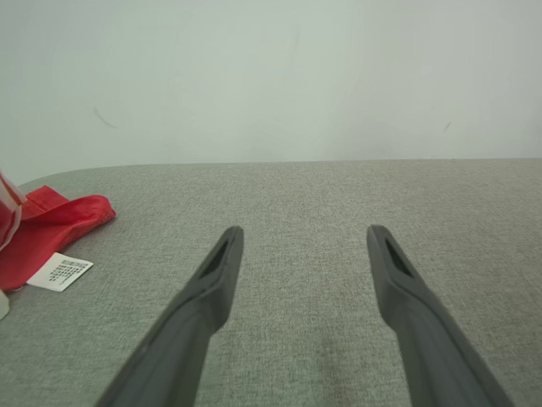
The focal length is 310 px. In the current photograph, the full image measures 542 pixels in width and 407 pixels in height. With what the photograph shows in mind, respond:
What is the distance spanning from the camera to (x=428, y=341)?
0.199 ft

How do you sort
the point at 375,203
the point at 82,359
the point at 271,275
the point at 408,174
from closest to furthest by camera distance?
the point at 82,359 < the point at 271,275 < the point at 375,203 < the point at 408,174

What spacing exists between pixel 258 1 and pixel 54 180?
0.34 m

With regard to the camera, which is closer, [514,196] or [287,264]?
[287,264]

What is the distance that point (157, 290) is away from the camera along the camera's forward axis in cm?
18.4

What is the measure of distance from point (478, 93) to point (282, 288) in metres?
0.49

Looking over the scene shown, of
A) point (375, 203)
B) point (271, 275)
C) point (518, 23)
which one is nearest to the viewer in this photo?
point (271, 275)

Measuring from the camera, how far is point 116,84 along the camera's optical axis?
1.537 feet

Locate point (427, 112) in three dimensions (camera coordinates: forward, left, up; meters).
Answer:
(0.481, -0.250, 0.147)

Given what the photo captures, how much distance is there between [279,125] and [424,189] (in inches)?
10.90

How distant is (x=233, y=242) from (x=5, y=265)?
0.20m

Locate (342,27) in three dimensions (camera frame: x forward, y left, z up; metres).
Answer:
(0.426, -0.098, 0.246)

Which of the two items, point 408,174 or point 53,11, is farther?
point 53,11

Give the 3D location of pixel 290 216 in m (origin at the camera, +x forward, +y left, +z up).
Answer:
(0.241, -0.015, -0.010)

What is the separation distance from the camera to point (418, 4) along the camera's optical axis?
0.41 meters

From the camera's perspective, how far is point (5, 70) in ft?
1.51

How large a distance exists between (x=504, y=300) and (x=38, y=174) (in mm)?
640

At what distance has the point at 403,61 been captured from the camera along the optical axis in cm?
44.6

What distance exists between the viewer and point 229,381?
0.450 feet

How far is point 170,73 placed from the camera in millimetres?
460

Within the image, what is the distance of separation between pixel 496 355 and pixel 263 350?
11.0 cm

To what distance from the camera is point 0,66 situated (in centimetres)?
45.8

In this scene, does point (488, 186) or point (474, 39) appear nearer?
point (488, 186)
